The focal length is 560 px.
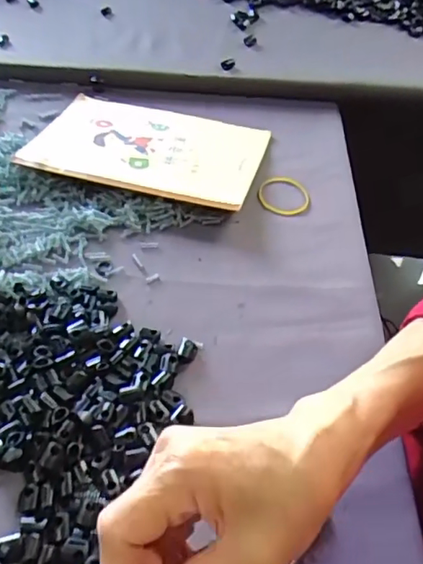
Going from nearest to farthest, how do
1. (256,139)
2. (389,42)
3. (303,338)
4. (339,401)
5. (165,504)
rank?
(165,504) → (339,401) → (303,338) → (256,139) → (389,42)

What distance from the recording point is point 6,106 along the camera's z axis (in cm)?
59.2

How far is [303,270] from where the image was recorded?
45.0 cm

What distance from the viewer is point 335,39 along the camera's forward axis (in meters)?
0.70

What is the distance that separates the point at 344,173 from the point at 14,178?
0.30 metres

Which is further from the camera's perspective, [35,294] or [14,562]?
[35,294]

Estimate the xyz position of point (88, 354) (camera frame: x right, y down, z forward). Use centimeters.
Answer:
(-8.2, 4.8, 37.7)

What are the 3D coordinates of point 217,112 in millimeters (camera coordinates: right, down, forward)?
(6, -180, 593)

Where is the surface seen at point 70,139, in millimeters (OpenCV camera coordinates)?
(-135, -137, 536)

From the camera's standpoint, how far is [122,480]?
0.33 metres

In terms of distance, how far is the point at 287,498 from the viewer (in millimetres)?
233

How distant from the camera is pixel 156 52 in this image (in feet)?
2.27

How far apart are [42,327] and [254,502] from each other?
0.22 meters

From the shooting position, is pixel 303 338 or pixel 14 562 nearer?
pixel 14 562

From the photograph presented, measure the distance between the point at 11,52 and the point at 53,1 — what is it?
0.13 meters

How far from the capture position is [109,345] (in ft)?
1.25

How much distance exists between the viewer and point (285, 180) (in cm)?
52.7

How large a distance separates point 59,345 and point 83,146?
22.4 cm

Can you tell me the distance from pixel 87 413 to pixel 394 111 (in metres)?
0.46

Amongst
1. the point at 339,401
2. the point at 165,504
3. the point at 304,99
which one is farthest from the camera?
the point at 304,99

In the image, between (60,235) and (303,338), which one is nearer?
(303,338)

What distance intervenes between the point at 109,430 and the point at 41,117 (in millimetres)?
374

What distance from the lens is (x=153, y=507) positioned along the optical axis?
22.4 cm
